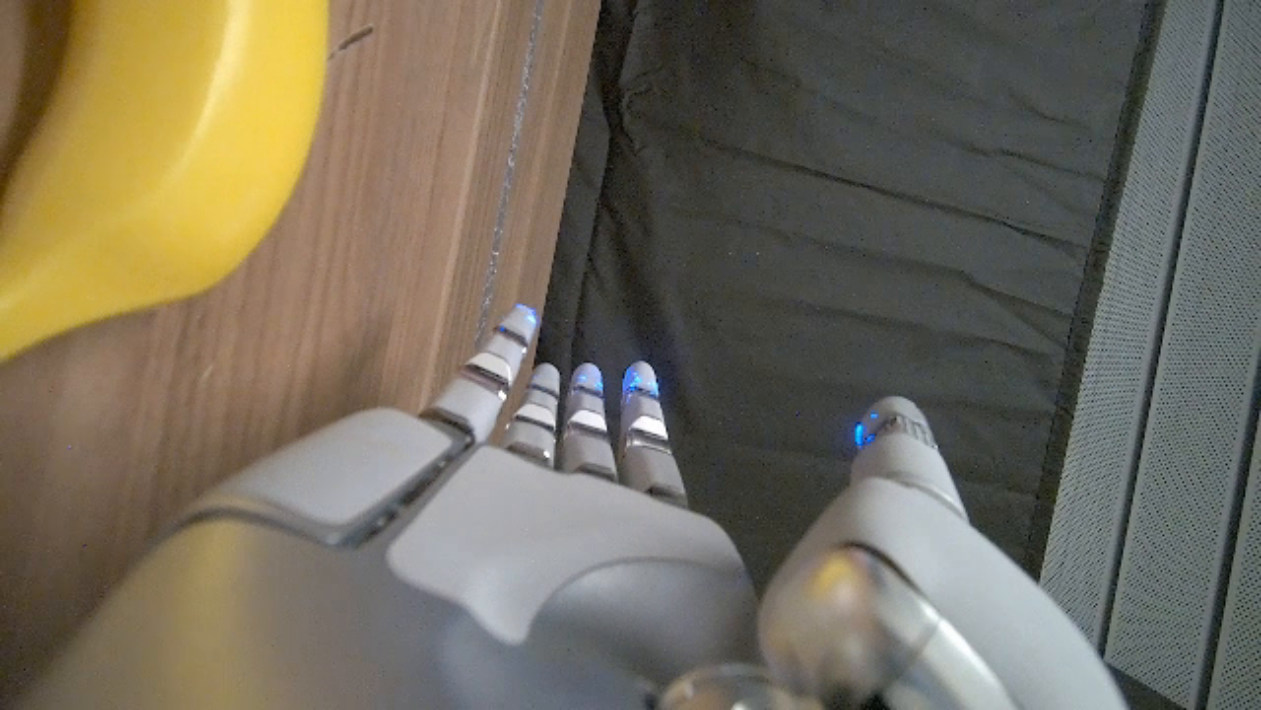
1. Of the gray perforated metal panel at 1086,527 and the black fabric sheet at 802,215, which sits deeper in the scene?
Comparing the gray perforated metal panel at 1086,527 with the black fabric sheet at 802,215, the object at greater depth is the gray perforated metal panel.
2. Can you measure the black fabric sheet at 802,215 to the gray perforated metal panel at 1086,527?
The estimated distance from the gray perforated metal panel at 1086,527 to the black fabric sheet at 802,215 is 119.4 centimetres.
